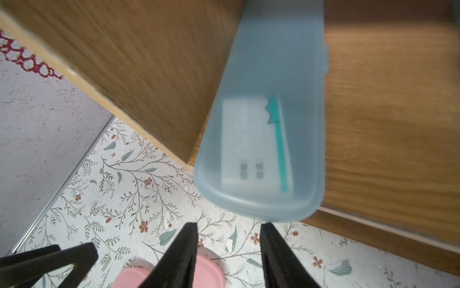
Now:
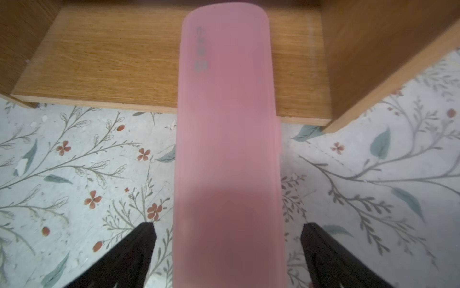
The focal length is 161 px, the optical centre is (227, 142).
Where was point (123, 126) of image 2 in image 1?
[297, 232]
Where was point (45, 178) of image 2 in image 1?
[247, 260]
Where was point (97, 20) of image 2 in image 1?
hidden
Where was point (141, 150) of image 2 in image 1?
[314, 257]
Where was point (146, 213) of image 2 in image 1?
out of view
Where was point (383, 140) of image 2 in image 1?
out of view
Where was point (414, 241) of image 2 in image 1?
out of view
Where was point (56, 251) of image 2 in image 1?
out of view
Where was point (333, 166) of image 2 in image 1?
out of view
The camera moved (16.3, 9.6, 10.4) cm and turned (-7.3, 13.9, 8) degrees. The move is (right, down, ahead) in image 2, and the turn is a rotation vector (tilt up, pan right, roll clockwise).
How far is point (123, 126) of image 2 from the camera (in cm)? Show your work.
In image 1: (297, 232)
Lens distortion: small, but non-square pixels can throw off triangulation
Estimated depth ≈ 16.7 cm
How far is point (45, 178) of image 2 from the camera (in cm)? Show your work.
In image 1: (247, 260)
Lens distortion: small, but non-square pixels can throw off triangulation
Estimated depth ≈ 15.4 cm
